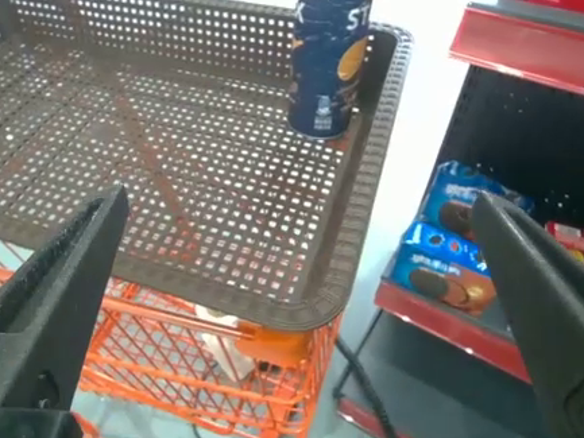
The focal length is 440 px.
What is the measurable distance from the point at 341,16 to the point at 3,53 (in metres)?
0.45

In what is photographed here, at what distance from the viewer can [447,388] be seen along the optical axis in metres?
1.01

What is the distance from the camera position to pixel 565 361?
90 mm

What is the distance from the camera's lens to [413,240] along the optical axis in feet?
2.06

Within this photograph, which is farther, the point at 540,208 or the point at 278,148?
the point at 540,208

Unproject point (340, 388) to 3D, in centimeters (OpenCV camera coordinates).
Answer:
(11.0, 38.9, 100.5)

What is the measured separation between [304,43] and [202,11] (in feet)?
0.58

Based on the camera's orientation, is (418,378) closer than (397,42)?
No

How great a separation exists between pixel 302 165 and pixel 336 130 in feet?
0.17

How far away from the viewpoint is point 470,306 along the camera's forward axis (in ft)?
2.12

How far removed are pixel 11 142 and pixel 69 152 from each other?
0.07 m

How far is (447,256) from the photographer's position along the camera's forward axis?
60.7 cm

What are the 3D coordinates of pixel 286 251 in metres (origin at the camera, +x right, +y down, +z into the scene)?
(-0.005, 0.027, 0.364)

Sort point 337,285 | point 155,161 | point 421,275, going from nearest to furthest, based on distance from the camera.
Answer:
1. point 337,285
2. point 155,161
3. point 421,275

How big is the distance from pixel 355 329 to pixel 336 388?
157mm

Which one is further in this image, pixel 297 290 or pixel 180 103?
pixel 180 103

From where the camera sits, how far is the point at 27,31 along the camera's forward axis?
1.837 feet

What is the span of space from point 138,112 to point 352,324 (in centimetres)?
80.3

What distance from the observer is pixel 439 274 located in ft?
2.08

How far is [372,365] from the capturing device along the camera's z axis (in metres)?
1.04

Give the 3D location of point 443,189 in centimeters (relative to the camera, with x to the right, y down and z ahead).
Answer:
(24.0, -4.7, 71.9)

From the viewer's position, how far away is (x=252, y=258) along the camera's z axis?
358mm

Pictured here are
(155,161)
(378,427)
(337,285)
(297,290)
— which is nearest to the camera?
(337,285)
